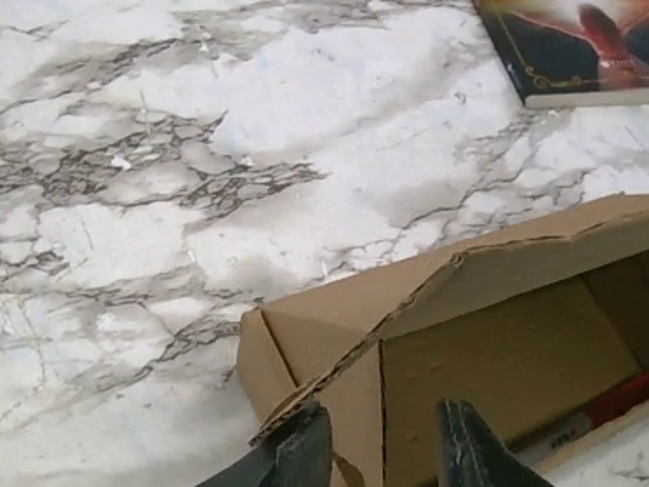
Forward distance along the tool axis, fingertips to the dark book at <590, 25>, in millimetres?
About 342 mm.

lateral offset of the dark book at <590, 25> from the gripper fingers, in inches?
Around 4.7 in to the right.

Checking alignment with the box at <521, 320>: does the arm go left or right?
That's right.

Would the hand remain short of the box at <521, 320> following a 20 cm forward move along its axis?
No.

